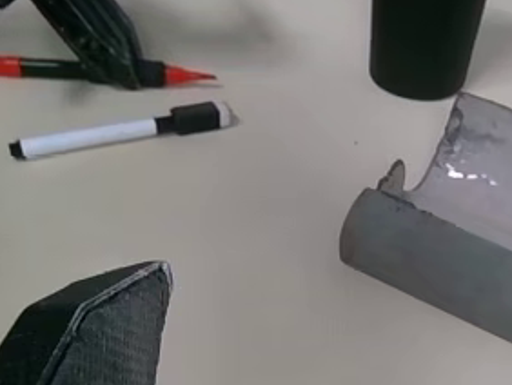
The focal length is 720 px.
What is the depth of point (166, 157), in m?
0.363
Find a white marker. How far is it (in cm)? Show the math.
Pixel: (213, 115)
Edge pixels: (9, 152), (229, 112)
Apparent size = sqrt((229 - 9)^2 + (152 - 112)^2) = 224 px
True size: about 11.1 cm
Depth = focal length * true size / apparent size = 720 * 11.1 / 224 = 35.7 cm
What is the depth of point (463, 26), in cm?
40.9
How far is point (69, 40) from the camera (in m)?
0.391
